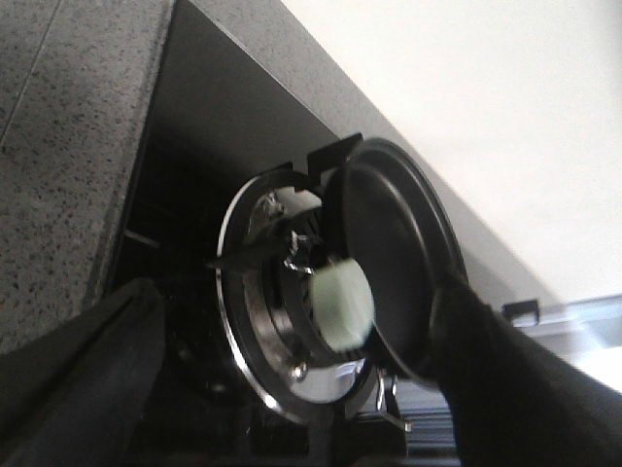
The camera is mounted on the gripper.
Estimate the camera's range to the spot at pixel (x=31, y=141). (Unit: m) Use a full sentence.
The camera is separated from the spot at pixel (x=31, y=141) by 0.221 m.
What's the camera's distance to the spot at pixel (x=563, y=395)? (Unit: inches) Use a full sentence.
The spot at pixel (x=563, y=395) has a depth from the camera of 2.8 in.
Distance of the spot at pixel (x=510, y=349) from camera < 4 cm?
No.
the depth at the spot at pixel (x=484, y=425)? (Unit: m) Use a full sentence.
The spot at pixel (x=484, y=425) has a depth from the camera of 0.090 m.
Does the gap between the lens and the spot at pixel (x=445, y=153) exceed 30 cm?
Yes.
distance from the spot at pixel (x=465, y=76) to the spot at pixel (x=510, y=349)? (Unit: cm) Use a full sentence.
The distance of the spot at pixel (x=465, y=76) from the spot at pixel (x=510, y=349) is about 48.7 cm.
